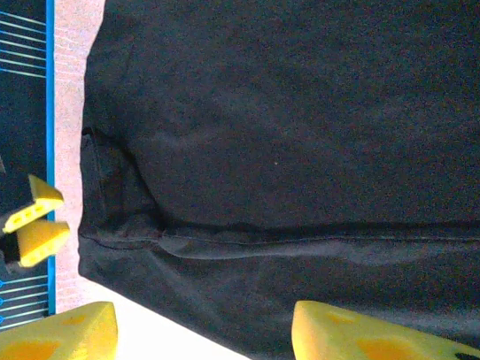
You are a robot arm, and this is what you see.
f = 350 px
Estimate the left/right move needed to align the gripper with the black cloth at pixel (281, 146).
Options: right by 2.4 inches | left by 2.4 inches
=> right by 2.4 inches
How far forward along the approach axis does the black cloth sit relative to the gripper's fingertips?
Options: 7.3 inches | 10.8 inches
=> 7.3 inches
